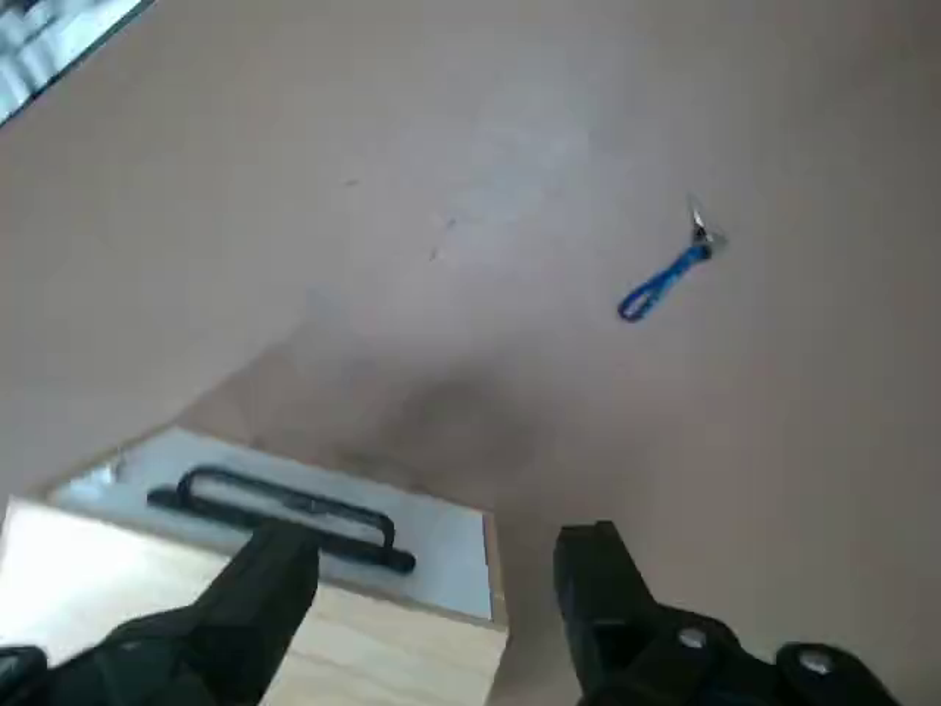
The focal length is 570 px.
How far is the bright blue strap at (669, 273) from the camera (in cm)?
55.9
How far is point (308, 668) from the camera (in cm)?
39.4
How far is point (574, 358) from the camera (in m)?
0.574
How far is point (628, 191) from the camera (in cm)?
54.9
